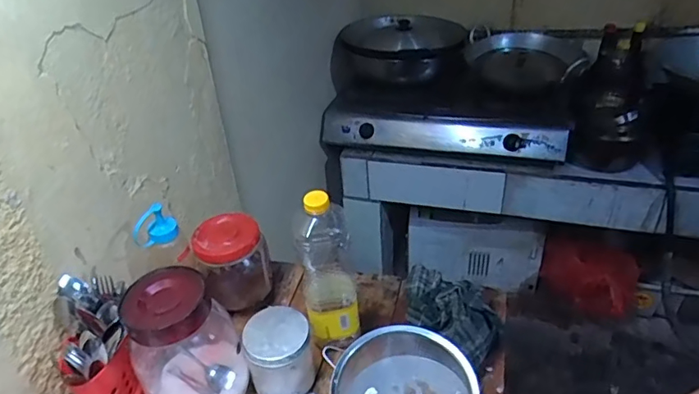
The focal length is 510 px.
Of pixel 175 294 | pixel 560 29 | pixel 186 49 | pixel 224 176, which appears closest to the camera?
pixel 175 294

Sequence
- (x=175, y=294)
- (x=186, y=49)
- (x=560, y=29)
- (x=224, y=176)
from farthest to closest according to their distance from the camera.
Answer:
1. (x=560, y=29)
2. (x=224, y=176)
3. (x=186, y=49)
4. (x=175, y=294)

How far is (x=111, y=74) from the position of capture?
0.753 m

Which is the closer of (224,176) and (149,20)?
(149,20)

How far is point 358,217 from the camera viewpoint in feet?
5.424

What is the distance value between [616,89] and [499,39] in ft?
1.295

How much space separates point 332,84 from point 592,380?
1.216 meters

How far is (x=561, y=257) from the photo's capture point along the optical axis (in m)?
1.768

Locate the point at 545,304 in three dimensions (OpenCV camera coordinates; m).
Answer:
(0.707, 0.390, 1.861)

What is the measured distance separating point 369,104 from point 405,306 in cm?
98.1

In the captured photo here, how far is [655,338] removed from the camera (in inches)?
67.02

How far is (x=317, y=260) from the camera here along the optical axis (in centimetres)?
67.6

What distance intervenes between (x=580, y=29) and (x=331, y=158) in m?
0.943

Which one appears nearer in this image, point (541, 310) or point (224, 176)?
point (224, 176)

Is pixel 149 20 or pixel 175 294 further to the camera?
pixel 149 20

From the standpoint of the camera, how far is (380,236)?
1706 mm

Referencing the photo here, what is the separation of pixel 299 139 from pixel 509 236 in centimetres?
77.4

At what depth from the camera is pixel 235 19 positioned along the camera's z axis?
1354 millimetres

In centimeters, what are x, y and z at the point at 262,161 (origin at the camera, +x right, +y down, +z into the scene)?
(-27.1, -11.2, 161.2)

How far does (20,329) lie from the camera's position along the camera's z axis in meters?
0.651

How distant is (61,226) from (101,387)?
0.222 m

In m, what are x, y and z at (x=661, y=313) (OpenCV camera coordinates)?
(1.042, 0.388, 1.718)

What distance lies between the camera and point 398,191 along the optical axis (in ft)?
5.315
